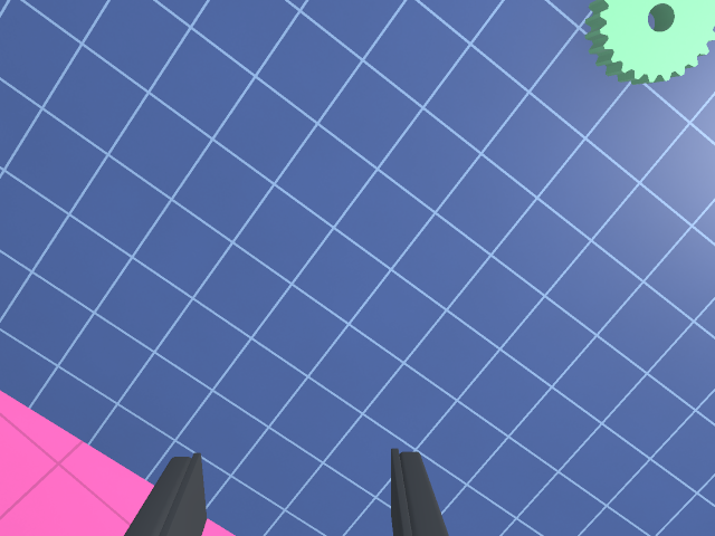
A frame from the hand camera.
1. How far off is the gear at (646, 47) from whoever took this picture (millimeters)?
~184 mm
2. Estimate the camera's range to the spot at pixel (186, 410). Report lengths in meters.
~0.220 m
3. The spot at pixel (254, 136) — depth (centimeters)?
~19.9 cm
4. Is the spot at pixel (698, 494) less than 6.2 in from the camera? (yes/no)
No
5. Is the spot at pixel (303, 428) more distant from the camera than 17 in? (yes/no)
No
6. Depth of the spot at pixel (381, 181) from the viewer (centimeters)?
~20.3 cm
